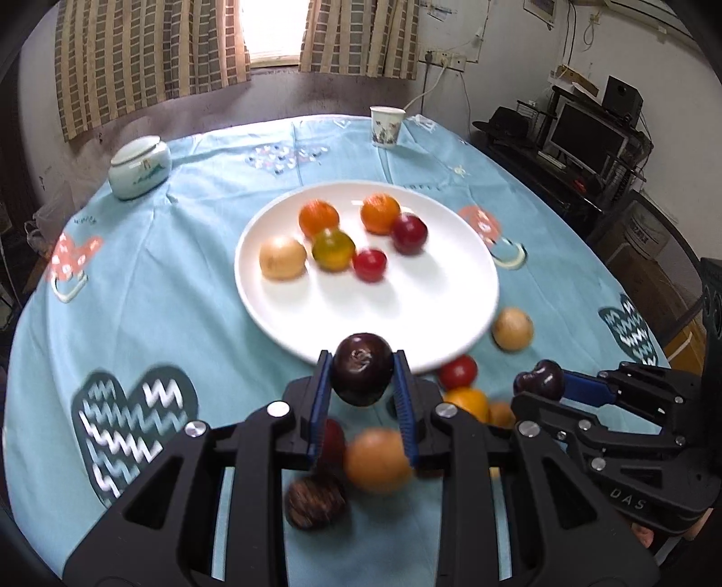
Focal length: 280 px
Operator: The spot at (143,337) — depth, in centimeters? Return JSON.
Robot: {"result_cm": 20.1}
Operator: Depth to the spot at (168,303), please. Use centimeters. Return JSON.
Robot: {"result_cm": 23.1}
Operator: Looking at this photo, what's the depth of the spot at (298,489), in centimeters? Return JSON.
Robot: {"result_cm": 13.2}
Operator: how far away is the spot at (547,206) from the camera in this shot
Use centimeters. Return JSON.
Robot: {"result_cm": 43.3}
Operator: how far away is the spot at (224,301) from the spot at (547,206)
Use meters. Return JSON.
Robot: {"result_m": 0.552}
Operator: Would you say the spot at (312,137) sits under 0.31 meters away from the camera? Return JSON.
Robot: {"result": false}
